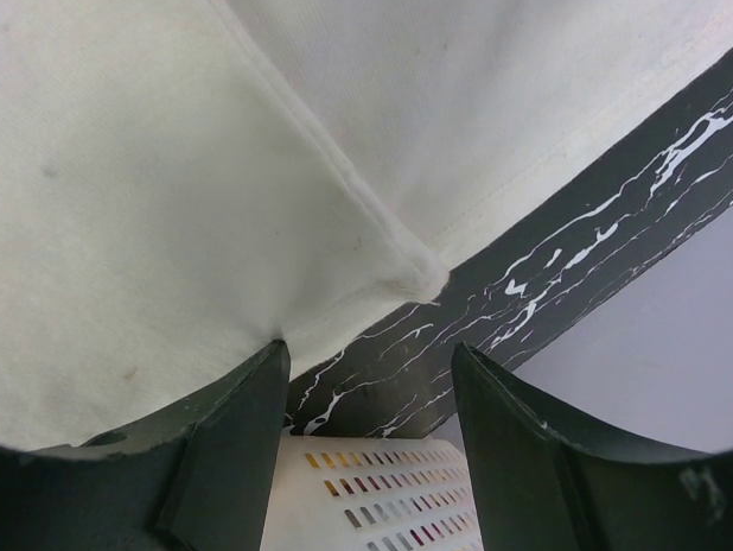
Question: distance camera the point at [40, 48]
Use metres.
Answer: ~0.071 metres

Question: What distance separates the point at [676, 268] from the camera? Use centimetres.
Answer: ~30.2 centimetres

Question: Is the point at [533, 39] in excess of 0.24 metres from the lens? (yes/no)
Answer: No

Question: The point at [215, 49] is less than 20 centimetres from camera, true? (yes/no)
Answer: Yes

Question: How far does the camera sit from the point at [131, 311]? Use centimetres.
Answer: ~11.5 centimetres

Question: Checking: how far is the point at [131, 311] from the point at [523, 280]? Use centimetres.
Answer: ~15.5 centimetres

